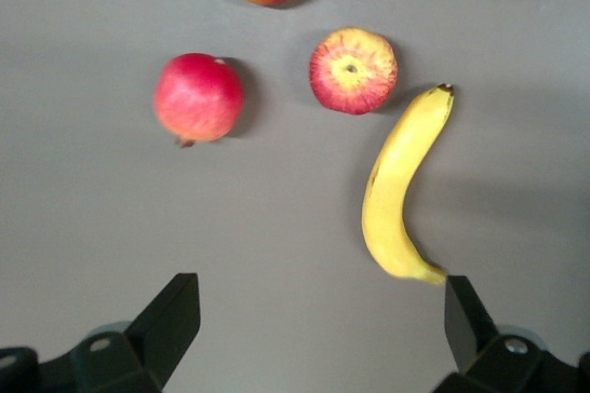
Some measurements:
Input: If this photo were rotated a quarter turn clockwise, which part would the banana at column 407, row 144 end up in, top or bottom?
[1] bottom [2] top
Output: [1]
Input: To drag the banana at column 407, row 144 toward the centre of the photo, which way should it be pulled, left or right?
[1] left [2] right
Output: [1]
